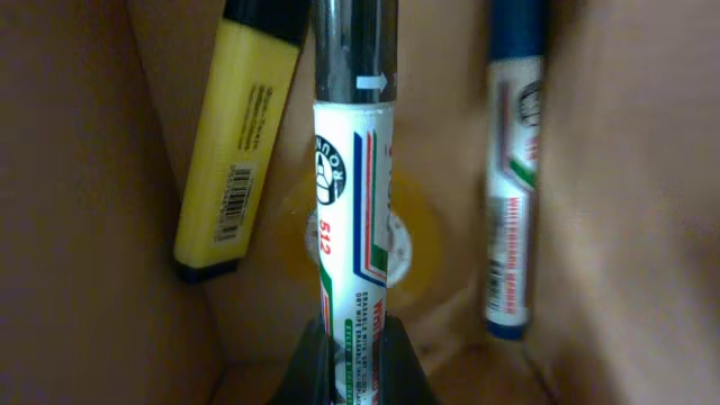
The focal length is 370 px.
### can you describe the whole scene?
a wrist camera looks down into a brown, box-like space. a white marker with a dark cap is up close at the dark gripper fingers, with a yellow pen with dark ends on the left and a blue-capped white marker on the right. there's also a blurry round yellowish thing with a pale center behind the middle marker.

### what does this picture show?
a close-up of a white marker at the gripper, with another white marker and a yellow highlighter-like pen lying in what looks like a cardboard box.

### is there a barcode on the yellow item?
yes, there's a barcode printed on its side.

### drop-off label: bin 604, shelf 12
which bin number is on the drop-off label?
bin 604

### I want to know how far the white whiteboard marker at (351, 203) is from the camera.
6.7 cm

### 5 cm: is the spot at pixel (512, 113) farther than that from the camera? Write 1 for yes and 0 for no.
1

### depth of the blue-capped marker at (512, 192)
12.4 cm

### Need the closer of the spot at pixel (477, 357) and the yellow highlighter at (231, 158) to the camera.
The yellow highlighter at (231, 158)

